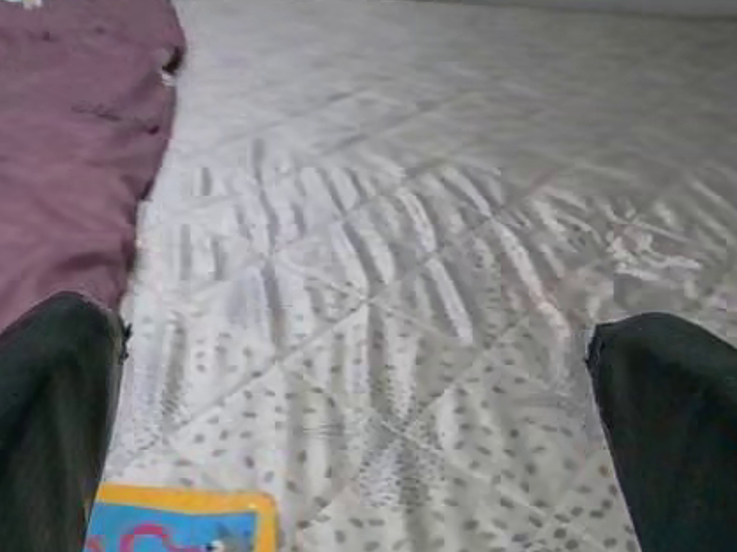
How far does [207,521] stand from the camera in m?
0.34

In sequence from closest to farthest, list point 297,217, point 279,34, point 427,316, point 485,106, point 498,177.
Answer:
point 427,316 → point 297,217 → point 498,177 → point 485,106 → point 279,34

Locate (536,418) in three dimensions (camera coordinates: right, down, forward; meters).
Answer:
(0.103, 0.088, 0.448)

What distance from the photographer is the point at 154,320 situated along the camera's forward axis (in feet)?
1.58

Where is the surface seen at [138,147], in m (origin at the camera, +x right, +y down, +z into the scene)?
(-0.219, -0.123, 0.671)

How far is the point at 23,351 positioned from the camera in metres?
0.07

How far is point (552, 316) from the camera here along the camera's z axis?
544 mm

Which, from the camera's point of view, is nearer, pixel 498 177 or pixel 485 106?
pixel 498 177

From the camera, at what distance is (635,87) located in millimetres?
1051

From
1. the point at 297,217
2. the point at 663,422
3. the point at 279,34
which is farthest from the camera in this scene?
the point at 279,34

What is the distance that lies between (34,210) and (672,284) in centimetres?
50.8

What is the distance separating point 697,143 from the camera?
0.89 meters

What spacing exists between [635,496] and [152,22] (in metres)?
0.99

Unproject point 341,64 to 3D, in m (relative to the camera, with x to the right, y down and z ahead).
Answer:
(-0.038, -0.288, 0.985)

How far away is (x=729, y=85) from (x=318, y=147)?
0.70m

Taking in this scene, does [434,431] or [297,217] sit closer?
[434,431]

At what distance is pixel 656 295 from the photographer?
0.59 meters

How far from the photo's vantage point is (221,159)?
701 mm

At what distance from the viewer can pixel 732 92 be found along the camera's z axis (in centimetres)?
109.2

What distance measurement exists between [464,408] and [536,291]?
0.516ft

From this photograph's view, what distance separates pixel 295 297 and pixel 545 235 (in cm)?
24.8

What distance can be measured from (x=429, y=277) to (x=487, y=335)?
7.6 centimetres

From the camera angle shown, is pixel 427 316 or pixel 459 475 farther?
pixel 427 316
